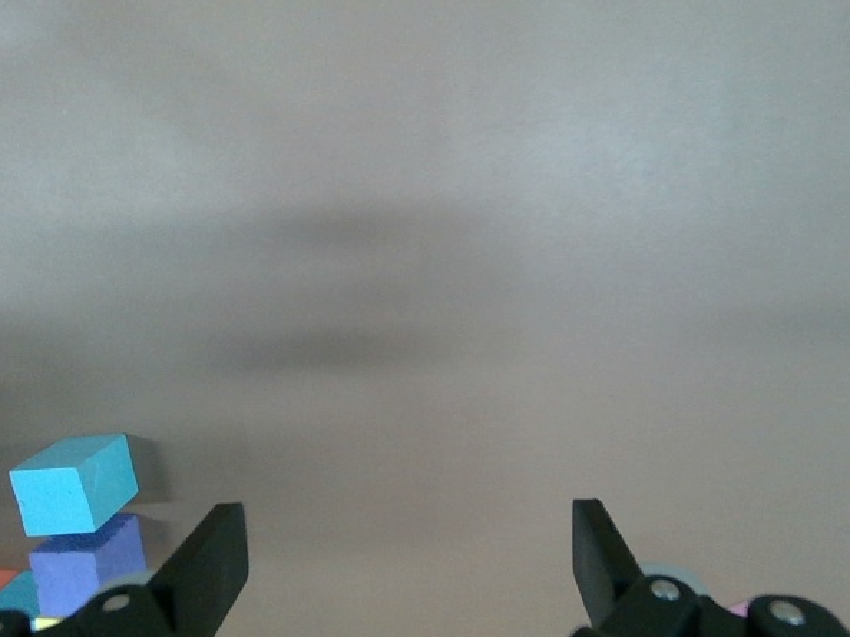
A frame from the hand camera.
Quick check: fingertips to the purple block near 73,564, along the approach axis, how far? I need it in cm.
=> About 27.7 centimeters along the axis.
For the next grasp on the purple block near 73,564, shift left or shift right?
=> Looks like left.
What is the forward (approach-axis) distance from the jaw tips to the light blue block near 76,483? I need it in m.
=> Around 0.266 meters forward.
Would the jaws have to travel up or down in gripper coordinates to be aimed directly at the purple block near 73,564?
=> Move down.
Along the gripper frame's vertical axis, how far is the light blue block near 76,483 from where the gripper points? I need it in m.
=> You'd move 0.113 meters down.
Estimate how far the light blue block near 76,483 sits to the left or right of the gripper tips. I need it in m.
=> That's 0.283 meters left.
